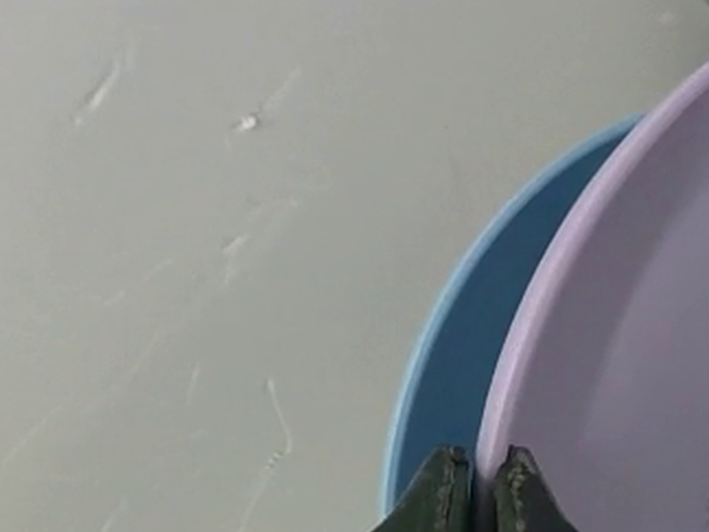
The range offset of the spot at pixel column 346, row 90 beyond the spot at pixel column 572, row 447 is 24.9 centimeters.
The camera depth at the spot at pixel column 333, row 377 is 41.0 centimeters.
Looking through the camera, the spot at pixel column 281, row 513 is about 40.7 centimeters away.
Measured in 3D, the distance from the spot at pixel column 377, row 443 to the spot at pixel column 333, row 377 is 4.4 centimeters.
In this photo, of the spot at pixel column 587, row 276 and the spot at pixel column 377, row 443, the one closer to the camera is the spot at pixel column 587, row 276.
In this image, the depth of the spot at pixel column 366, row 228 is roughly 40.7 centimeters.
